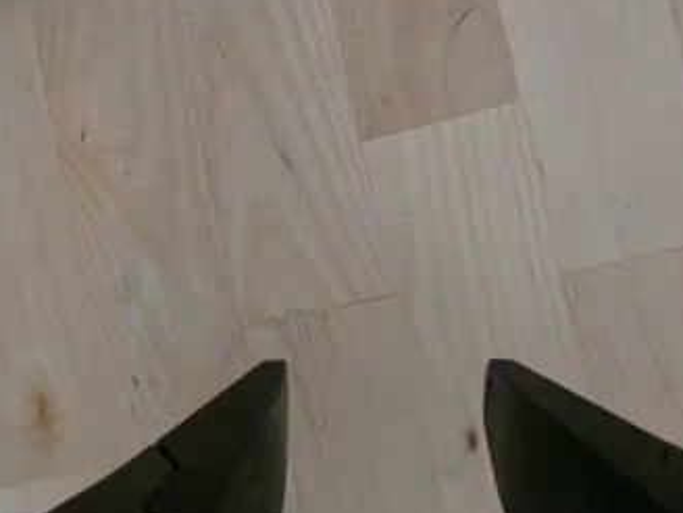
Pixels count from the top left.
Seen from the camera, the point at column 26, row 23 lies at a depth of 21.4 centimetres.
In this image, the depth of the point at column 427, row 44 is roughly 20.2 centimetres.
The 3D distance between the point at column 427, row 44 and the point at column 11, row 174 comes to 13.6 centimetres.
